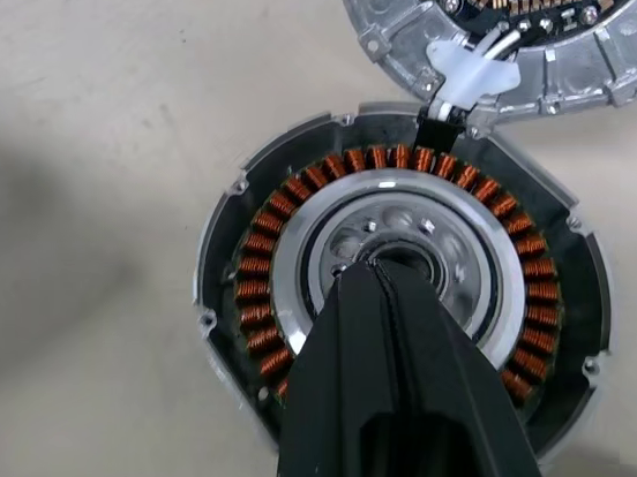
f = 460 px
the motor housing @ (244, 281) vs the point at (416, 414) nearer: The point at (416, 414).
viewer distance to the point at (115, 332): 12.7 cm.
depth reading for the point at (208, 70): 16.2 cm.
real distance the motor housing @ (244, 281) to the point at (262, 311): 0.9 cm.
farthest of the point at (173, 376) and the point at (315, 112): The point at (315, 112).
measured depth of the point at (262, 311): 10.5 cm.
